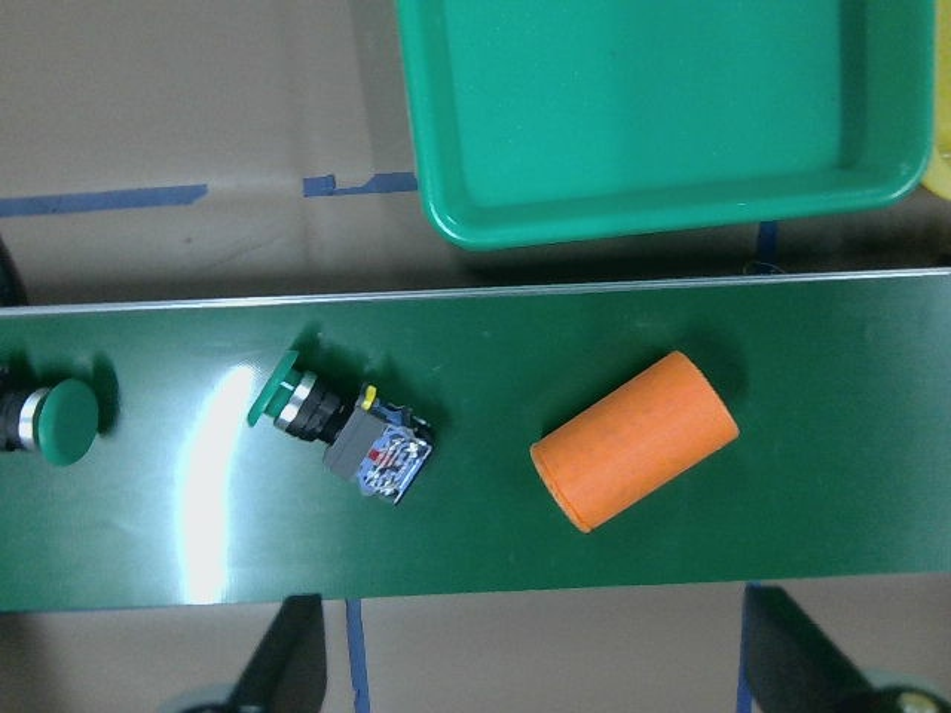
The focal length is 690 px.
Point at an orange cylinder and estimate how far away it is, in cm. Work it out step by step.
Pixel: (656, 427)
Opposite edges: (553, 494), (713, 389)
Apparent size = sqrt((713 - 553)^2 + (494 - 389)^2) = 191 px
True size ≈ 8.2 cm
Depth = focal length * true size / apparent size = 690 * 8.2 / 191 = 29.6 cm
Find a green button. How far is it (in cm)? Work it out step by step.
Pixel: (67, 422)
Opposite edges: (67, 381), (67, 464)
Apparent size = 464 - 381 = 83 px
True size ≈ 3.7 cm
Depth = focal length * true size / apparent size = 690 * 3.7 / 83 = 30.8 cm
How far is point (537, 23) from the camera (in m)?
0.345
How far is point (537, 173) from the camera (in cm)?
36.1
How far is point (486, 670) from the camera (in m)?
0.428
